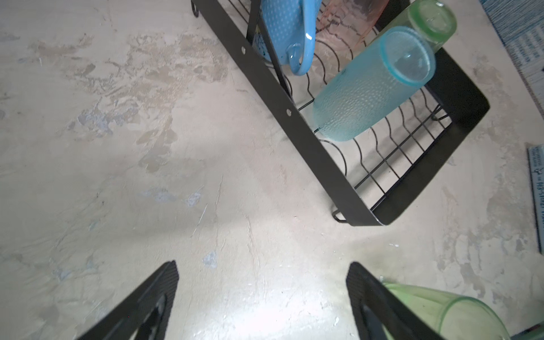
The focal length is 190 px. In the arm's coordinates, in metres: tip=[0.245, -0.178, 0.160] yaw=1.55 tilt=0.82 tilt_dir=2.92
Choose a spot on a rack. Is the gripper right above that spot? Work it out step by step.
Rack: pixel (311, 146)
Where the gripper would land: (238, 250)
Error right in the picture ≈ 0.076 m
Error up in the picture ≈ 0.107 m
Picture right, in the arm's axes = (cos(yaw), sin(yaw)) = (cos(1.55), sin(1.55)) = (0.021, 1.000)
Picture up, in the arm's axes = (-sin(yaw), cos(yaw)) = (-1.000, 0.021)
Move = error right × picture right + error up × picture up = 0.076 × (0.021, 1.000) + 0.107 × (-1.000, 0.021) = (-0.105, 0.078) m
Goal = tip + move = (0.245, -0.178) + (-0.105, 0.078) = (0.140, -0.100) m
Distance to move = √((-0.105)² + 0.078²) = 0.131 m
Lined up (within 0.02 m)? 0.131 ≥ 0.02, so no
